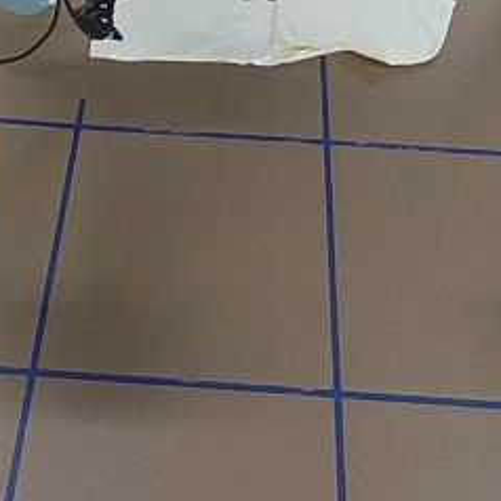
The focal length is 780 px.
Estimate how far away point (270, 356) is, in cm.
103.5
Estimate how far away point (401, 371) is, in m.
1.02
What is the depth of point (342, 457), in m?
0.96
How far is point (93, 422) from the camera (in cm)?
98.4
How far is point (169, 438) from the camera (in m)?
0.97
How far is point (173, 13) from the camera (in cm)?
139.4
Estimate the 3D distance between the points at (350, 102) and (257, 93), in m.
0.15
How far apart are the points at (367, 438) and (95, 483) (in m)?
0.34
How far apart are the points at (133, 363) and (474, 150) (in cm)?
63.2
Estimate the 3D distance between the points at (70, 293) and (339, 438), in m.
0.41
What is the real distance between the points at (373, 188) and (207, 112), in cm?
29.0
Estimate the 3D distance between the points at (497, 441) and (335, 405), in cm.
20.3
